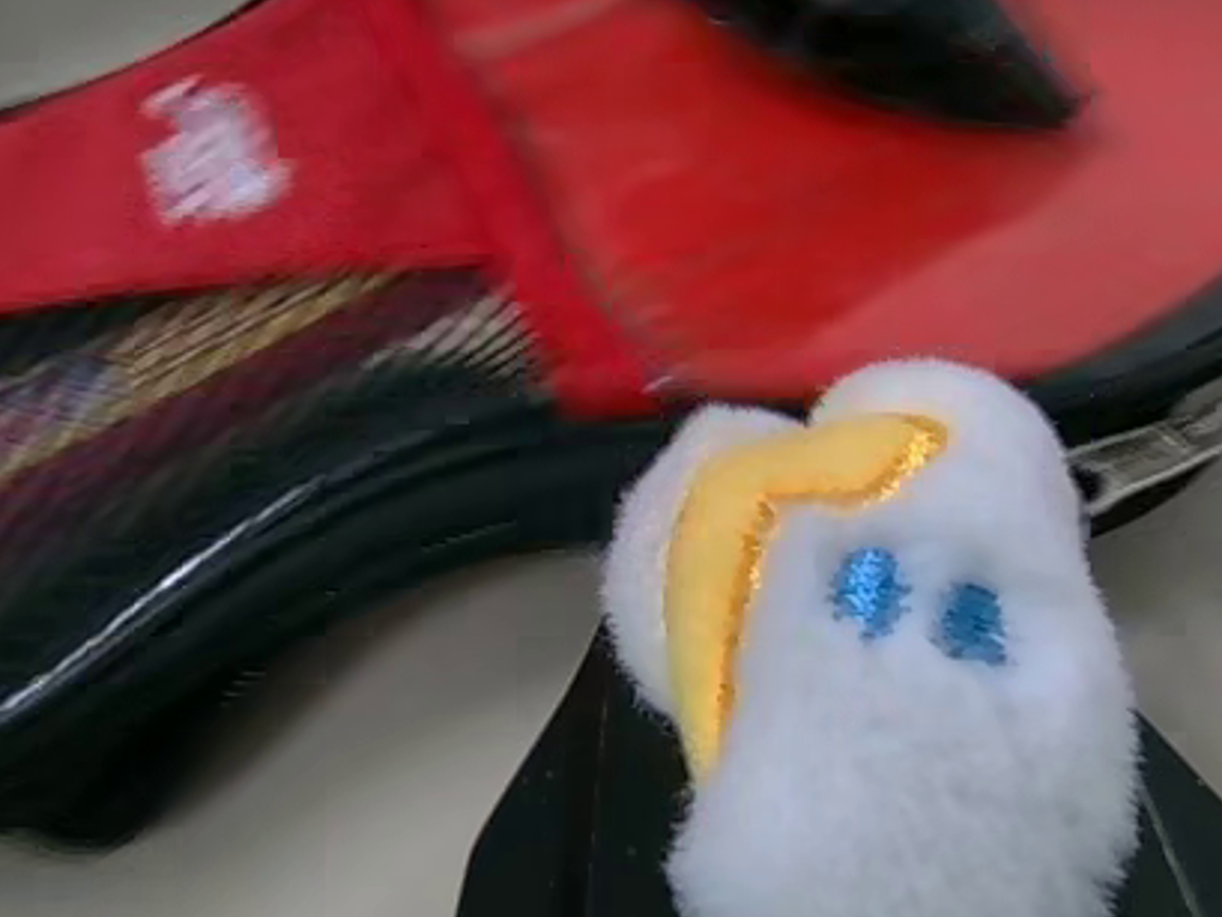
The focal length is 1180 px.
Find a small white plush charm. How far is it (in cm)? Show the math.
Pixel: (879, 673)
Endpoints: (686, 820), (1135, 755)
Span in the image = sqrt((1135 - 686)**2 + (820 - 755)**2) = 454 px
Physical span ~ 2.5 cm
Depth = focal length * physical span / span in the image = 1180 * 2.5 / 454 = 6.5 cm
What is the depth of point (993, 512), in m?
0.07
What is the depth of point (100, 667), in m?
0.13
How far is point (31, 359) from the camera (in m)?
0.15
